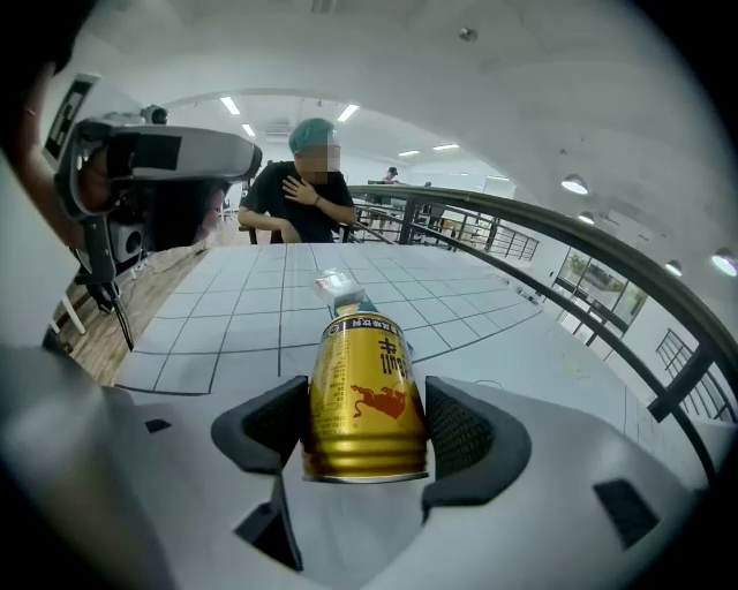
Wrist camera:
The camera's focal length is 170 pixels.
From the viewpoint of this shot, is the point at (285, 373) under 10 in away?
Yep
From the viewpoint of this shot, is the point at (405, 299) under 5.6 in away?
Nope
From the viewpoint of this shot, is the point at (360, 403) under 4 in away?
Yep
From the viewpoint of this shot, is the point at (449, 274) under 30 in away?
Yep
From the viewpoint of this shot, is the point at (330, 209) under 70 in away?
Yep
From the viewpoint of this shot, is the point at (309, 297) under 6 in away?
Nope
